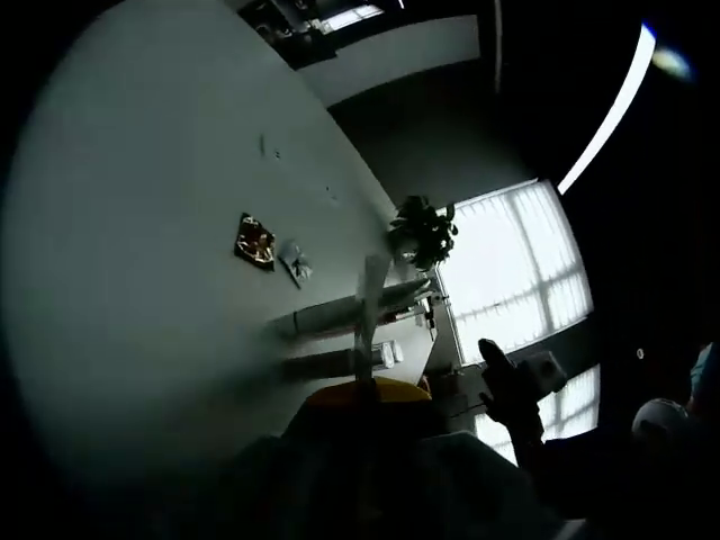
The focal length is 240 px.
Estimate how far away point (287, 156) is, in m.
0.416
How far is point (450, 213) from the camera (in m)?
1.113
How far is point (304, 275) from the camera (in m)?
0.354
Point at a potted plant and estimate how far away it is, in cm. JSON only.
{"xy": [421, 235], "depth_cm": 106.4}
